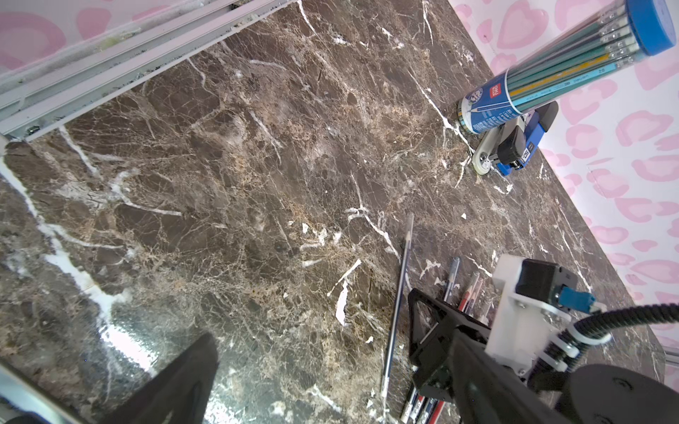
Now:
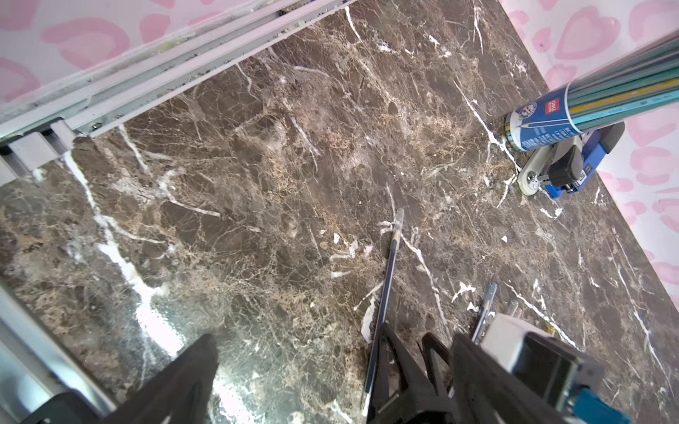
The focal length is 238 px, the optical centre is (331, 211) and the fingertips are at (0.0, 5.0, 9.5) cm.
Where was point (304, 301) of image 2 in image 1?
[277, 293]
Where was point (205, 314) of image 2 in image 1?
[174, 317]
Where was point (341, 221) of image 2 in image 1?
[308, 211]
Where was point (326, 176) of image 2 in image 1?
[290, 168]
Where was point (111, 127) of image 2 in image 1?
[50, 130]
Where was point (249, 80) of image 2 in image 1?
[203, 75]
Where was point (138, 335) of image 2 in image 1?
[100, 346]
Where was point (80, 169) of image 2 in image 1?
[16, 176]
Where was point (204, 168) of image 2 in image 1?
[161, 167]
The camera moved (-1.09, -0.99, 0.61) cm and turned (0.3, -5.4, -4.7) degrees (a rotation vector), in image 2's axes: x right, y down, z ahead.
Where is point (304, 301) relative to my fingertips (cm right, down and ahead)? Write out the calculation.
Match in image 1: (277, 293)
Lens distortion: small
Corrected for the turn = (277, 293) rotated by (-0.3, 5.4, 4.7) degrees = (294, 289)
Parallax in y = 289 − 301 = -12 px
Pixels from centre = 289 − 211 = 78 px
Depth = (focal length × move down − pixels from centre × move ahead) ÷ parallax = (238 × (-0.99) − 78 × 0.61) ÷ (-12) = (-235.62 − 47.58) ÷ (-12) = -283.2 ÷ (-12) = 23.6 cm
Right of the camera ≈ -2.7 cm
Down from the camera ≈ 8.5 cm
Offset = (right, down, depth) − fingertips = (-2.7, 8.5, 23.6) − (0.0, 5.0, 9.5) = (-2.7, 3.5, 14.1) cm
Between the fingers? no
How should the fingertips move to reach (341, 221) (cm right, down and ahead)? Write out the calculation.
Match in image 1: (308, 211)
Lens distortion: small
Corrected for the turn = (308, 211) rotated by (-0.3, 5.4, 4.7) degrees = (331, 211)
Parallax in x = 331 − 341 = -10 px
Pixels from centre = 331 − 331 = 0 px
Depth = (focal length × move right − pixels from centre × move ahead) ÷ parallax = (238 × (-1.09) − 0 × 0.61) ÷ (-10) = (-259.42 − 0) ÷ (-10) = -259.42 ÷ (-10) = 25.9 cm
Right of the camera = (x − centre x) × depth ÷ focal length = (341 − 331) × 25.9 ÷ 238 = 1.1 cm
Down from the camera = (y − centre y) × depth ÷ focal length = (221 − 211) × 25.9 ÷ 238 = 1.1 cm
Offset = (right, down, depth) − fingertips = (1.1, 1.1, 25.9) − (0.0, 5.0, 9.5) = (1.1, -3.9, 16.4) cm
Between the fingers? no
